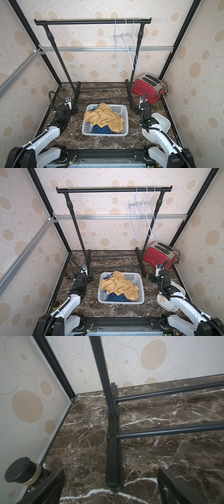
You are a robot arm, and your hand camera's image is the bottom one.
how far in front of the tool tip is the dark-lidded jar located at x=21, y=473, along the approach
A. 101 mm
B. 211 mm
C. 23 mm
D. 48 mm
D
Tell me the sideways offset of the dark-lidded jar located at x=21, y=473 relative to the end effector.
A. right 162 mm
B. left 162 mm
B
